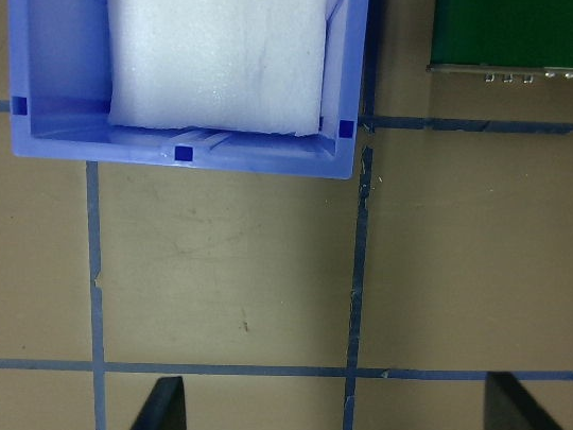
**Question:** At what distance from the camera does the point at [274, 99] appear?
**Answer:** About 389 mm.

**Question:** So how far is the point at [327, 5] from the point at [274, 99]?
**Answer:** About 80 mm.

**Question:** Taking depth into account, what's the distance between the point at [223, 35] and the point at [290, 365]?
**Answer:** About 301 mm.

